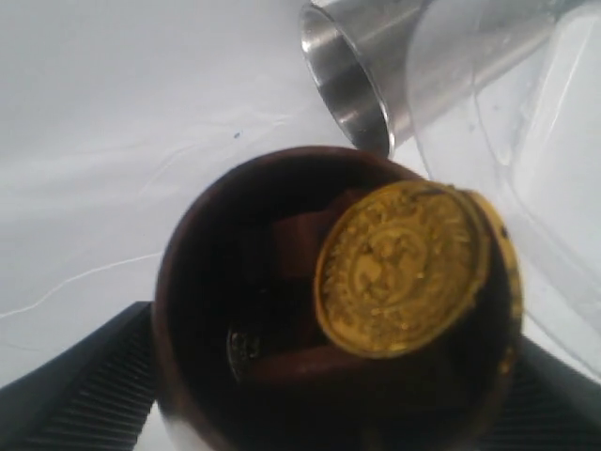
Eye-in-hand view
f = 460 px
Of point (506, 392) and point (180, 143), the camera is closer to point (506, 392).
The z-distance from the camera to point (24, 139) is 540 millimeters.
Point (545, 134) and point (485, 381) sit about 284 millimeters from each other.
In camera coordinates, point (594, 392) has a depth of 77 millimeters.
